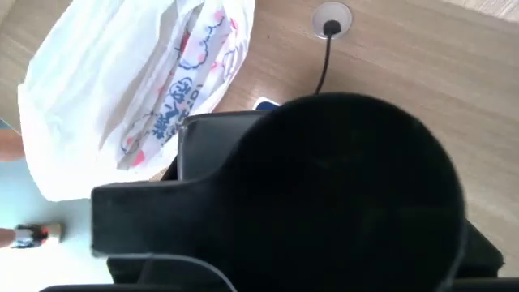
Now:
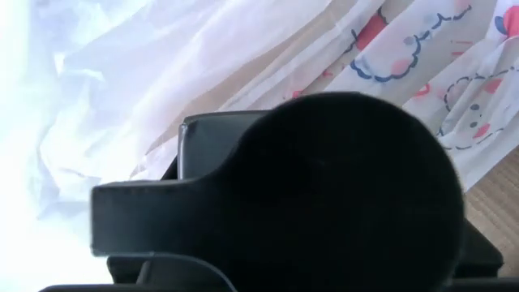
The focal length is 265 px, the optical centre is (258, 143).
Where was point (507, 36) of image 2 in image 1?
[235, 29]
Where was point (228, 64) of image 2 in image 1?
[120, 88]
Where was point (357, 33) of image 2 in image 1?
[178, 48]
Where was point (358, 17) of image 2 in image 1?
[176, 39]
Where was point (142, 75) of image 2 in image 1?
[79, 110]
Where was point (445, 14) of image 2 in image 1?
[213, 24]
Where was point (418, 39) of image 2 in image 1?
[206, 40]
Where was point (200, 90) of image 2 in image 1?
[113, 106]
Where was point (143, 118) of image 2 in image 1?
[89, 130]
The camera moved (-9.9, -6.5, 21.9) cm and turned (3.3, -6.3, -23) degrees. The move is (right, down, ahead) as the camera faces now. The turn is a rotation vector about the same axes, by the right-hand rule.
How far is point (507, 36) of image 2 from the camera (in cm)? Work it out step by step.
Match in image 1: (235, 29)
Lens distortion: small
Without the rotation = (235, 29) rotated by (-3.3, 6.3, 23) degrees = (306, 52)
Parallax in x = 306 - 507 = -201 px
Pixels from centre = 306 - 258 = 48 px
Depth = (focal length * move right - pixels from centre * move ahead) / parallax = (265 * (-9.9) - 48 * 21.9) / (-201) = (-2623.5 - 1051.2) / (-201) = -3674.7 / (-201) = 18.3 cm
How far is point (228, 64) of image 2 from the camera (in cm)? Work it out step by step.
Match in image 1: (120, 88)
Lens distortion: small
Without the rotation = (120, 88) rotated by (-3.3, 6.3, 23) degrees = (183, 64)
Parallax in x = 183 - 228 = -45 px
Pixels from centre = 183 - 258 = -75 px
Depth = (focal length * move right - pixels from centre * move ahead) / parallax = (265 * (-9.9) - (-75) * 21.9) / (-45) = (-2623.5 - (-1642.5)) / (-45) = -981 / (-45) = 21.8 cm
